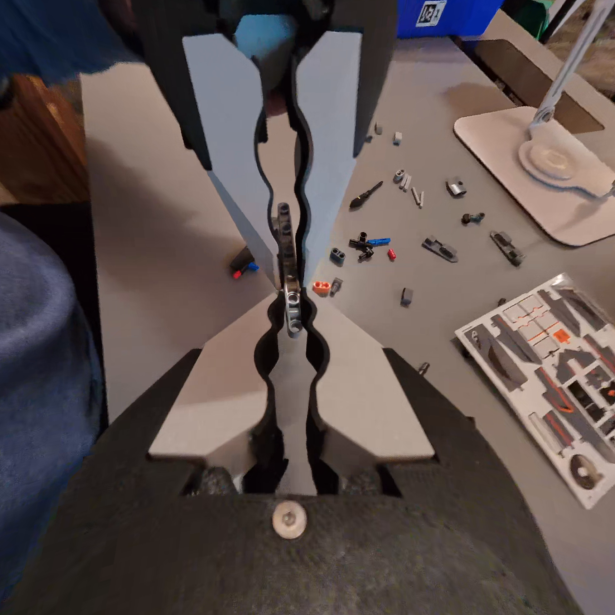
So how far away from us is point (147,83) in this picture (millimetres)? Don't use digits. -> Three hundred seventy millimetres.
what is distance of point (491,153) to the camera
[millimetres] Don't use digits. -> Three hundred ninety-two millimetres.
Depth-wise, which is further back, point (553,166) or point (20,572)? -> Point (553,166).
Point (16,143) or point (511,330), farther from camera? -> Point (16,143).
Distance from point (553,166) to point (249,175) (millimetres)? Don't use digits. -> Four hundred twenty-nine millimetres.
What depth would a depth sensor at the camera report for point (249,175) (millimetres)? Don't use digits. -> One hundred twenty-two millimetres.
Could you work out the distance between point (511,330) and point (20,572) (millimetres)? Don't use digits. -> Three hundred seventy-eight millimetres.
